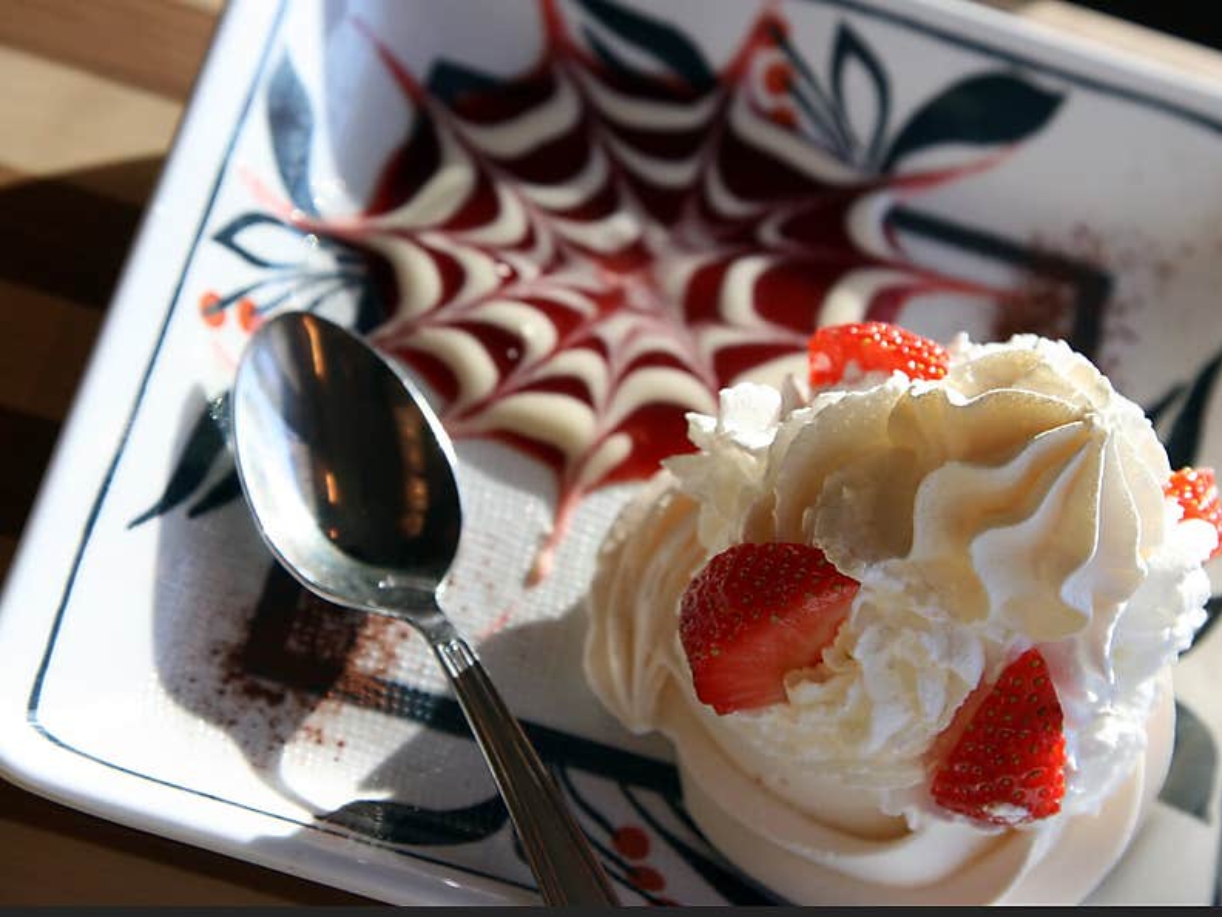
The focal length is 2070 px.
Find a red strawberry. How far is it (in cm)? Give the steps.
Position in the image: (759, 621)
Endpoints: (693, 687), (824, 554)
Apparent span = √((824 − 693)² + (687 − 554)²) = 187 px
Actual span ≈ 2.5 cm
Depth = focal length × actual span ÷ apparent span = 2070 × 2.5 ÷ 187 = 27.7 cm
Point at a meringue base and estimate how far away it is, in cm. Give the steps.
Position in the image: (909, 856)
Endpoints: (692, 814), (1127, 842)
Apparent span = √((1127 − 692)² + (842 − 814)²) = 436 px
Actual span ≈ 6.4 cm
Depth = focal length × actual span ÷ apparent span = 2070 × 6.4 ÷ 436 = 30.4 cm
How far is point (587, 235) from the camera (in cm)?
35.0
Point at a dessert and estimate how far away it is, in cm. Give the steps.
Position in the image: (911, 621)
Endpoints: (600, 700), (1221, 538)
Apparent span = √((1221 − 600)² + (700 − 538)²) = 642 px
Actual span ≈ 8.7 cm
Depth = focal length × actual span ÷ apparent span = 2070 × 8.7 ÷ 642 = 28.1 cm
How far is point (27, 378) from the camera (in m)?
0.32
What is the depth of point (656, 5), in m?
0.35
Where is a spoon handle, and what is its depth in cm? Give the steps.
Position in the image: (525, 785)
Endpoints: (442, 633), (587, 902)
Apparent span = √((587 − 442)² + (902 − 633)²) = 306 px
Actual span ≈ 4.2 cm
Depth = focal length × actual span ÷ apparent span = 2070 × 4.2 ÷ 306 = 28.4 cm
